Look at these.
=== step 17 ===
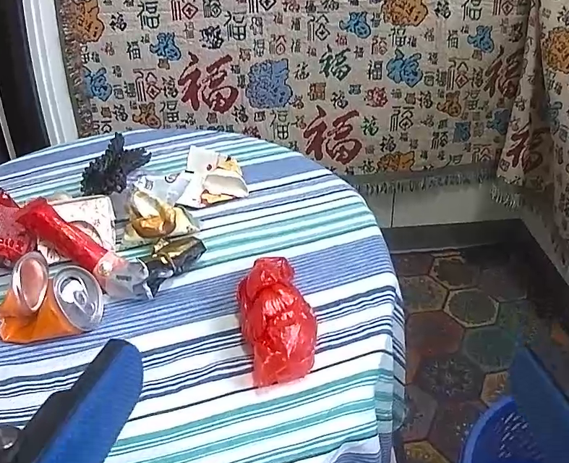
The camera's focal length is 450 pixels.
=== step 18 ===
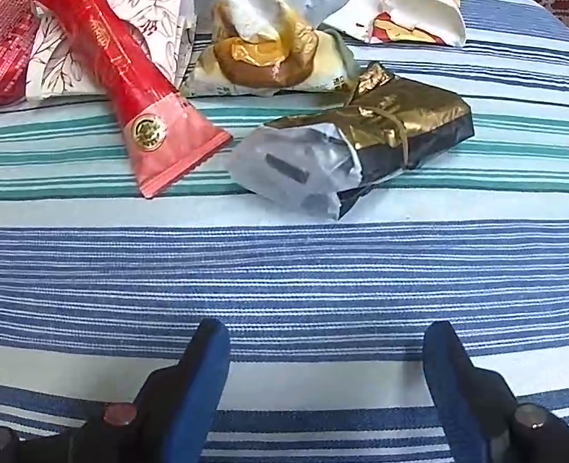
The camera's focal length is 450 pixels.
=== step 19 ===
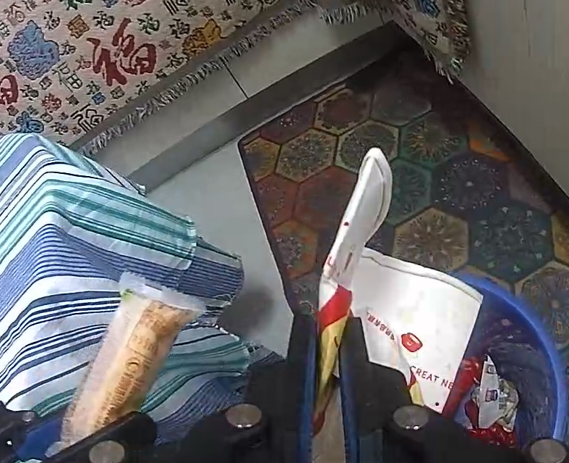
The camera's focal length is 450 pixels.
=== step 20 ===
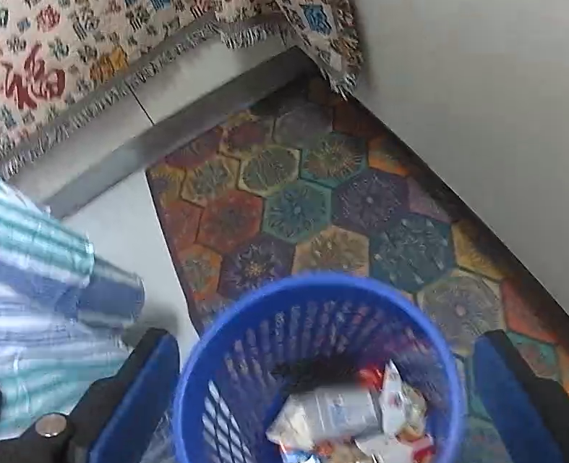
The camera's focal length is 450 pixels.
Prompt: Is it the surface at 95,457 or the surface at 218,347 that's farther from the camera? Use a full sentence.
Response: Comparing the surface at 218,347 and the surface at 95,457, the more distant object is the surface at 218,347.

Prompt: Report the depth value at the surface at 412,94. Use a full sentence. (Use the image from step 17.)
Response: From the lens, the surface at 412,94 is about 84 cm away.

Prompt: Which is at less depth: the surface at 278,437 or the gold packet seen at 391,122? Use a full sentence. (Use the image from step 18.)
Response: Of the surface at 278,437 and the gold packet seen at 391,122, nearest the camera position is the surface at 278,437.

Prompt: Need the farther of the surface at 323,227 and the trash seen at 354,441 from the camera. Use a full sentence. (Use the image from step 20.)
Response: Between the surface at 323,227 and the trash seen at 354,441, the object deeper in the scene is the surface at 323,227.

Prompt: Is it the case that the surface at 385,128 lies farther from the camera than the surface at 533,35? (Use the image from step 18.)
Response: No.

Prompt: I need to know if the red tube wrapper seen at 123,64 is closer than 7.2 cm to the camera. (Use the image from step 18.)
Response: No.

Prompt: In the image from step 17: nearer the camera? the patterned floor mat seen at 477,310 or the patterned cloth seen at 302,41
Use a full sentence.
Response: Looking at the patterned floor mat seen at 477,310 and the patterned cloth seen at 302,41, the camera sits closer to the patterned cloth.

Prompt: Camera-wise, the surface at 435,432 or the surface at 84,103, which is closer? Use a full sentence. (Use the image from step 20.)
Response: The nearer to the camera, of the surface at 435,432 and the surface at 84,103, is the surface at 435,432.

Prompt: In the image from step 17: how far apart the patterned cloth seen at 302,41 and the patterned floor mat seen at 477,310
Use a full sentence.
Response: Between the patterned cloth seen at 302,41 and the patterned floor mat seen at 477,310, the distance is 69 cm.

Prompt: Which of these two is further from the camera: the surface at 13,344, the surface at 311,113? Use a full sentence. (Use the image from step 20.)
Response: Out of the surface at 13,344 and the surface at 311,113, the one further from the camera is the surface at 311,113.

